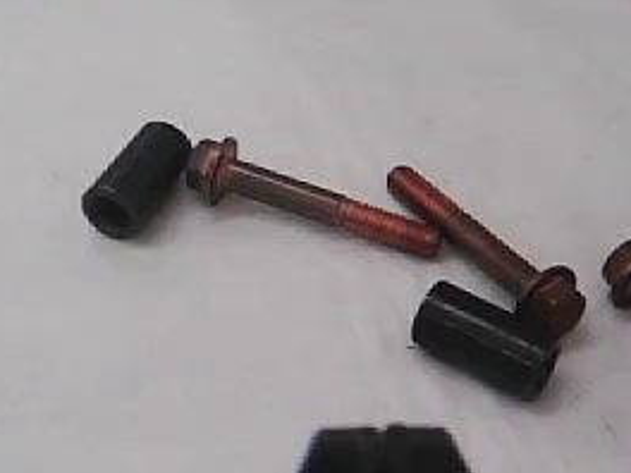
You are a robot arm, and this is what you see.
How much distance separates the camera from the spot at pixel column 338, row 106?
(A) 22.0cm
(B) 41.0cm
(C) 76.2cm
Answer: (B)
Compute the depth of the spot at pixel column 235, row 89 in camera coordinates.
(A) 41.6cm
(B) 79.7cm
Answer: (A)
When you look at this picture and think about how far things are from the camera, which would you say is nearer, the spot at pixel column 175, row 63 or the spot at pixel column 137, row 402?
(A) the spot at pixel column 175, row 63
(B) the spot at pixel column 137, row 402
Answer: (B)
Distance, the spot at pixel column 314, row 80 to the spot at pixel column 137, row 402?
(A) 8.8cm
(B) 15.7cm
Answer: (B)
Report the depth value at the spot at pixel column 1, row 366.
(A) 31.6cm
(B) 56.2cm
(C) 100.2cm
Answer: (A)
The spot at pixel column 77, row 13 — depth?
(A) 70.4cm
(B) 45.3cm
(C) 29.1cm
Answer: (B)
